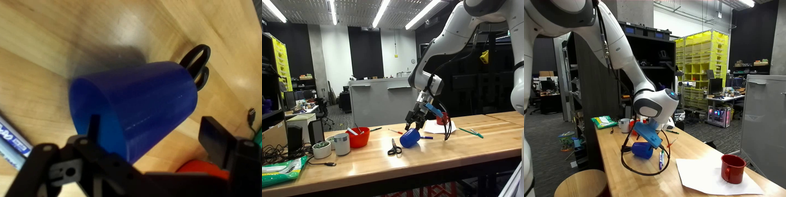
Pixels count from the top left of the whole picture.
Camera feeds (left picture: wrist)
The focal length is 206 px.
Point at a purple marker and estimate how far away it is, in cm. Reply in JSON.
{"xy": [4, 130], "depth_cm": 15.8}
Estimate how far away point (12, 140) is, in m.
0.17
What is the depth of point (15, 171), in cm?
19.0
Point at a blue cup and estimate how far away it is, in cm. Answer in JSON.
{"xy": [153, 96], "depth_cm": 15.3}
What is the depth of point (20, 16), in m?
0.14
